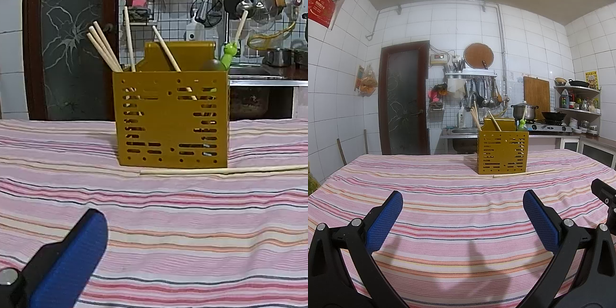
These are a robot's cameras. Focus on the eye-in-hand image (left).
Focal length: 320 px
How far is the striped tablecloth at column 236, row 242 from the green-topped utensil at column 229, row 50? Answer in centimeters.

26.4

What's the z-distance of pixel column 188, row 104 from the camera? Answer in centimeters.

40.1

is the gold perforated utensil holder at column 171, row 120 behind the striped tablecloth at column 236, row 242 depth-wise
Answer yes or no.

Yes

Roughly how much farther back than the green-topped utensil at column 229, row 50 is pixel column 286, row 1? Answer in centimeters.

100.1

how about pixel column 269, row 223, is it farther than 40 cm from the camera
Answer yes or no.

No

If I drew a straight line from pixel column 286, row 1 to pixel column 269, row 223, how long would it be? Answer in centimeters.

151.1

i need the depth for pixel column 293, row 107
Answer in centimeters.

113.1

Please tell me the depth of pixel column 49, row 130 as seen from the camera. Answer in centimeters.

60.8

